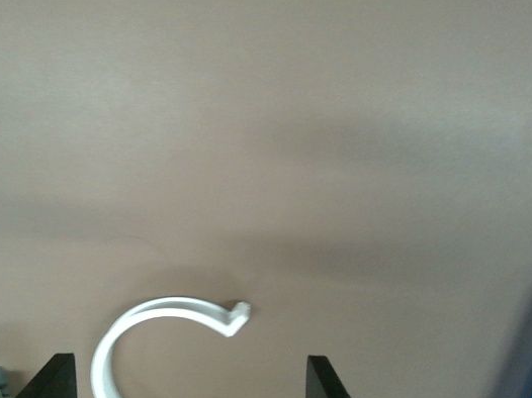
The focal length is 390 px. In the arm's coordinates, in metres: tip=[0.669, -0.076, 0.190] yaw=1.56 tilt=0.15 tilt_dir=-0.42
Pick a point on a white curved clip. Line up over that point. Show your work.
White curved clip: at (225, 320)
Going straight down, the gripper lands at: (217, 248)
Offset right in the picture ≈ 0.007 m
Offset up in the picture ≈ -0.063 m
Picture right, in the arm's axes = (cos(yaw), sin(yaw)) = (cos(1.56), sin(1.56)) = (0.011, 1.000)
Picture up, in the arm's axes = (-sin(yaw), cos(yaw)) = (-1.000, 0.011)
Move = offset right × picture right + offset up × picture up = 0.007 × (0.011, 1.000) + (-0.063) × (-1.000, 0.011) = (0.063, 0.006) m
New position = tip + move = (0.669, -0.076) + (0.063, 0.006) = (0.732, -0.070) m
Length of the move = √(0.063² + 0.006²) = 0.063 m
Already lined up (within 0.02 m)? 0.063 ≥ 0.02, so no
